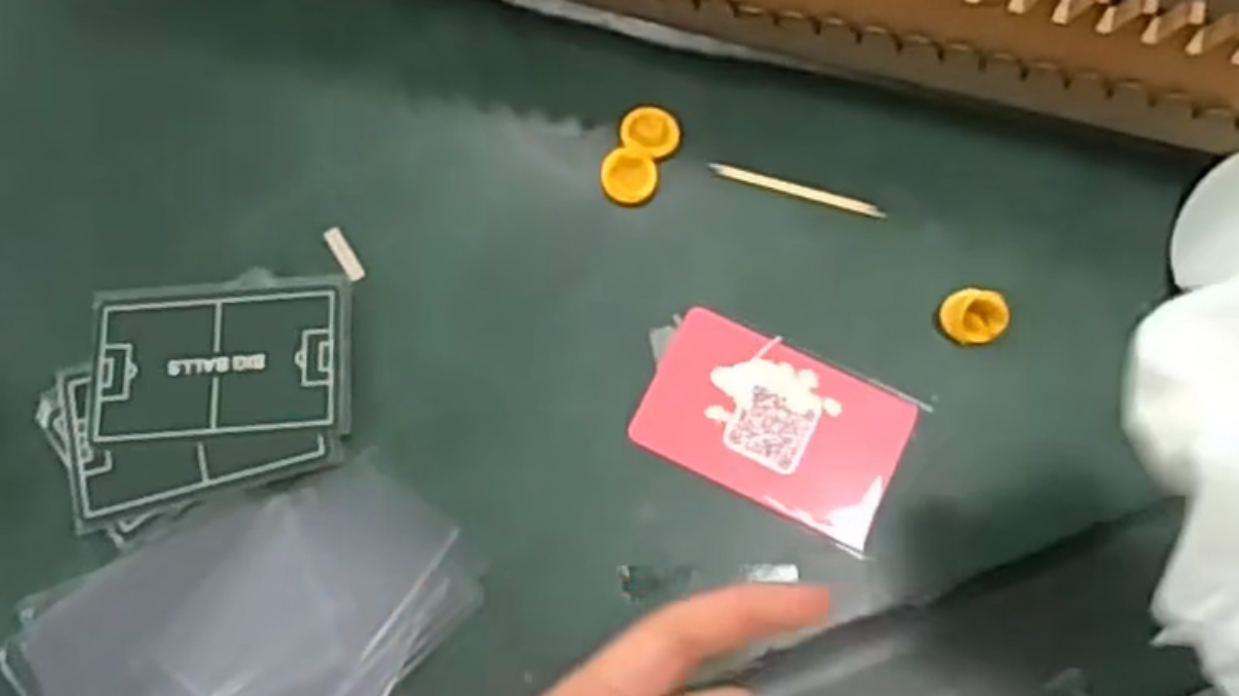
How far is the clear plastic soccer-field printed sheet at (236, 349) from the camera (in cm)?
39.4
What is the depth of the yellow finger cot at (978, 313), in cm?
39.3
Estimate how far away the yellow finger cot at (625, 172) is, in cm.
41.7
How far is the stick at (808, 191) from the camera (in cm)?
41.7
